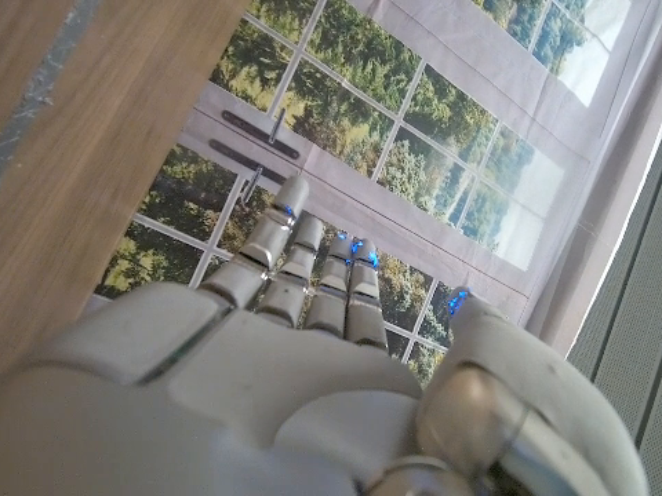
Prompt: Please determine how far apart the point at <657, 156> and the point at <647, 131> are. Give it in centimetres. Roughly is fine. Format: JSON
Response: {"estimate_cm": 85}

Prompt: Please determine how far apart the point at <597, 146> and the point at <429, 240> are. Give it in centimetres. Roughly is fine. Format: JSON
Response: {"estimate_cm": 47}

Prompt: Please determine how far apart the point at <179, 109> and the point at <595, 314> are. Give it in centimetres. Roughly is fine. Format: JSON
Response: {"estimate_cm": 152}

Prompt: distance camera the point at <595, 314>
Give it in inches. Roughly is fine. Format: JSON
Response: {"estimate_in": 45}

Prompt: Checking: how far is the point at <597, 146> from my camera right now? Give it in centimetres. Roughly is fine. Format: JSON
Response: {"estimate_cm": 65}

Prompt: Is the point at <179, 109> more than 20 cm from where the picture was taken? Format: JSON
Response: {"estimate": true}

